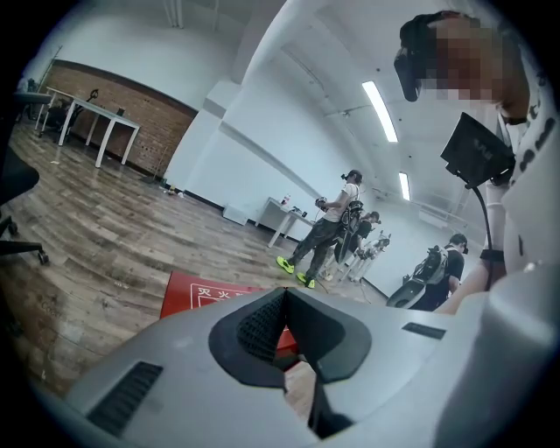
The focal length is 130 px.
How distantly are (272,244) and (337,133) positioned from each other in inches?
124.54

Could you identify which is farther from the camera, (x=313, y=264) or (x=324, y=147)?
(x=324, y=147)

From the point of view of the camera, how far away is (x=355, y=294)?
2.445 meters

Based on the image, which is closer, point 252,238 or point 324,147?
point 252,238

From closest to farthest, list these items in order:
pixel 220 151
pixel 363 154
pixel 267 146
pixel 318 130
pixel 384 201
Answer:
pixel 220 151 → pixel 267 146 → pixel 318 130 → pixel 363 154 → pixel 384 201

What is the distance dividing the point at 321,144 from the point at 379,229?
376.1 centimetres

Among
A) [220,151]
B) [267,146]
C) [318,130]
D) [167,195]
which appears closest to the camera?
[167,195]

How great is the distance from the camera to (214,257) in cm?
118.6

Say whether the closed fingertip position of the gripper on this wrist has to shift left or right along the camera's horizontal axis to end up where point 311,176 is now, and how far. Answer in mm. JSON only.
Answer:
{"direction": "right", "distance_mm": 685}

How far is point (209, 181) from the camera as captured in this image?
89.14 inches

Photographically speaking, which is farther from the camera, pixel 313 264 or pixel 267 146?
pixel 267 146

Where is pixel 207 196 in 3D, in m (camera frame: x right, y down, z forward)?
(-1.473, -0.541, 2.355)

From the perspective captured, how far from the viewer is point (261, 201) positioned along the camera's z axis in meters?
2.879

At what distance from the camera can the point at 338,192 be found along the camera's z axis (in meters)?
3.677

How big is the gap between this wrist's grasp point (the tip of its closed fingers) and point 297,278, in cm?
182.7

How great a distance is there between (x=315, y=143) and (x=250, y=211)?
2178 mm

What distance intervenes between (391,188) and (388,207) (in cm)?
89.3

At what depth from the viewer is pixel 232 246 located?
5.220ft

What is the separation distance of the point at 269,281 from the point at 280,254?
3.048 feet

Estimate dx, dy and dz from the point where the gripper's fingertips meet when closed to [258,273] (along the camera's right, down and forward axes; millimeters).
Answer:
(-280, 487, 1277)

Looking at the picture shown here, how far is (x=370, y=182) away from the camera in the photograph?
418.3 cm

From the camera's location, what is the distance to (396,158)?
102.39 inches

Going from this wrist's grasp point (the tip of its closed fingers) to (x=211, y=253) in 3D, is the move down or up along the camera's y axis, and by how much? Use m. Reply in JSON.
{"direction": "down", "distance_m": 0.238}

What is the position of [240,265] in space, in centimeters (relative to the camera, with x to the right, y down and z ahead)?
(-45.6, 43.7, 132.6)

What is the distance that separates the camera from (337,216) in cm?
163.5

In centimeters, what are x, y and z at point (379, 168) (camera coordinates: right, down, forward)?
(290.6, -169.6, 334.8)

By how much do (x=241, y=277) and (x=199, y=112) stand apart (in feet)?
8.478
